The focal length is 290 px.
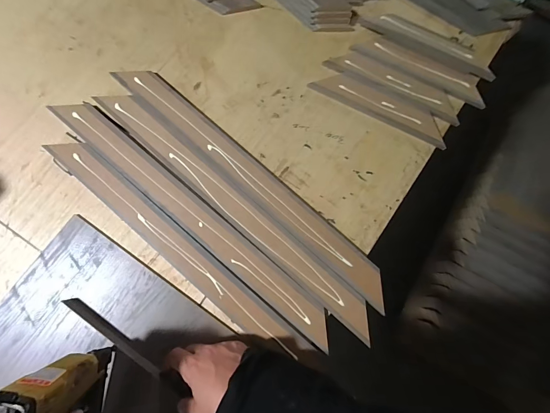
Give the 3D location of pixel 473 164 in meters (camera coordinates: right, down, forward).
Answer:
(0.731, -0.156, 1.084)

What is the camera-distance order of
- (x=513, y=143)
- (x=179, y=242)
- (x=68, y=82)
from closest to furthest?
1. (x=179, y=242)
2. (x=68, y=82)
3. (x=513, y=143)

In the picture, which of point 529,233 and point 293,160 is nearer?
point 293,160

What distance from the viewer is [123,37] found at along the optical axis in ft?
1.51

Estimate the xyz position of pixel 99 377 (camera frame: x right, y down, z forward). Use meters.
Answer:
(-0.196, 0.191, 0.329)

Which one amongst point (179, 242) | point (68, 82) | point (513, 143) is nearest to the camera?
point (179, 242)

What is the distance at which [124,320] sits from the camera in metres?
0.39

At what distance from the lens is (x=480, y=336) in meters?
1.03

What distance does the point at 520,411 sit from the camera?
3.527ft

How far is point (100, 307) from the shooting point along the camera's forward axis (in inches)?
15.53

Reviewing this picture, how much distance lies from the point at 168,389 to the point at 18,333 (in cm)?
20.9

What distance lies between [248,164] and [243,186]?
0.112ft

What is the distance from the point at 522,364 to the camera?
105.2 centimetres

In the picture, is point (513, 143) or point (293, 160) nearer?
point (293, 160)

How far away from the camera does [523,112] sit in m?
1.13

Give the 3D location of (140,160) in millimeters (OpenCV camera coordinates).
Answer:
(-194, -66, 425)

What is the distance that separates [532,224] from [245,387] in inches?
47.65

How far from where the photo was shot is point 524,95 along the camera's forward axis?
1.18m

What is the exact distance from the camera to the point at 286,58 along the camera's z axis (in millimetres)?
466

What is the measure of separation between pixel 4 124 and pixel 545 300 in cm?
158.6

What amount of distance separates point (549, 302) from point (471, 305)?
31.1 cm

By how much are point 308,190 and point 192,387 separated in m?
0.29

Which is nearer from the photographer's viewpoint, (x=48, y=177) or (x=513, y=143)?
(x=48, y=177)
